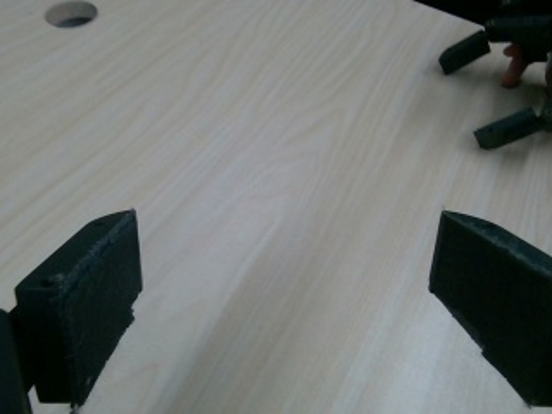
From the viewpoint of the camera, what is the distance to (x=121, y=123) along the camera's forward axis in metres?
0.285

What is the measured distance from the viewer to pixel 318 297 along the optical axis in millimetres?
228

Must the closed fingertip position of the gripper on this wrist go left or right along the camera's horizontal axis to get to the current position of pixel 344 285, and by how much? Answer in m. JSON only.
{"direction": "right", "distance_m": 0.039}

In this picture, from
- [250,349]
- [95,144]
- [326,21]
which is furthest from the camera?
[326,21]

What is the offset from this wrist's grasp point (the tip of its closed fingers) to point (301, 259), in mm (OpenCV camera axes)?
(13, 26, 126)

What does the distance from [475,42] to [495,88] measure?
0.165 ft

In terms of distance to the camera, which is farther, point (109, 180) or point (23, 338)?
point (109, 180)

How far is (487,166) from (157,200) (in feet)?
0.832

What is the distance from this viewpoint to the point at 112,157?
0.265m

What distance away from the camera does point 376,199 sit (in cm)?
27.3

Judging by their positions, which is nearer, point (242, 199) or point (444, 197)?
point (242, 199)

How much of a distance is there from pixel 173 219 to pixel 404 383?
0.549 feet

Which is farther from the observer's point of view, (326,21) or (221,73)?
(326,21)

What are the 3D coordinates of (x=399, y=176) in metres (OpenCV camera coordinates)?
(0.092, -0.023, 0.287)

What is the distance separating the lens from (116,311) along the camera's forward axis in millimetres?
80

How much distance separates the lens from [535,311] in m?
0.070

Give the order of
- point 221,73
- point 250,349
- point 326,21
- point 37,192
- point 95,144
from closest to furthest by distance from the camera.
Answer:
point 250,349 → point 37,192 → point 95,144 → point 221,73 → point 326,21

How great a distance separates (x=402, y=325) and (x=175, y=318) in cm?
13.3

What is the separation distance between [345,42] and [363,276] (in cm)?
24.8

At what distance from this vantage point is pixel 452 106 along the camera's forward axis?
339mm

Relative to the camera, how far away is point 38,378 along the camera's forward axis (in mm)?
64

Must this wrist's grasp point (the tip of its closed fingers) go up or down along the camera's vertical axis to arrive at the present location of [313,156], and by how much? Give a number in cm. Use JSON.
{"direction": "up", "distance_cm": 4.6}

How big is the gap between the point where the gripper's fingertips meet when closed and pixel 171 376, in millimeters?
129

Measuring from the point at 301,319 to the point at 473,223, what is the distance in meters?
0.149

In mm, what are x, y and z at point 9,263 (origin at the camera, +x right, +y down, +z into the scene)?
(-161, 34, 215)

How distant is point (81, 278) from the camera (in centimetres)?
6.6

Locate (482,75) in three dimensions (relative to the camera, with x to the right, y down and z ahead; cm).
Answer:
(19.6, -12.6, 36.8)
